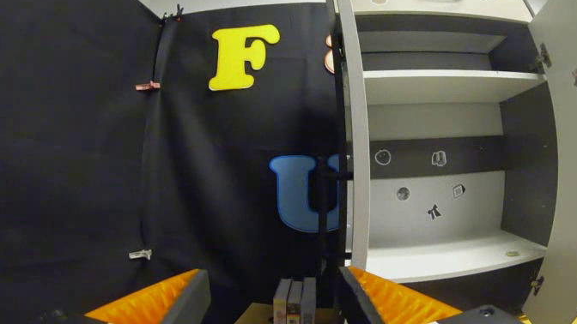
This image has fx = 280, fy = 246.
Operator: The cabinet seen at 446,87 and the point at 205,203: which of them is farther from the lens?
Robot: point at 205,203
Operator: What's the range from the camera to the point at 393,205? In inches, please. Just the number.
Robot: 29.2
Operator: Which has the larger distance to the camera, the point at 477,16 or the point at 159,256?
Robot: point at 159,256
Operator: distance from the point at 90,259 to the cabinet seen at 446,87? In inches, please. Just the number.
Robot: 44.2
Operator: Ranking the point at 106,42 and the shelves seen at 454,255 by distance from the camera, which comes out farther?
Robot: point at 106,42
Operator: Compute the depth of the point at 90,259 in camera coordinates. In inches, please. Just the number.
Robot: 25.1
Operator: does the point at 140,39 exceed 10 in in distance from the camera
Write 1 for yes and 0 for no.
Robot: 1
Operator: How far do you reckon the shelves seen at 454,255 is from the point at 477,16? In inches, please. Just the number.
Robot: 25.0
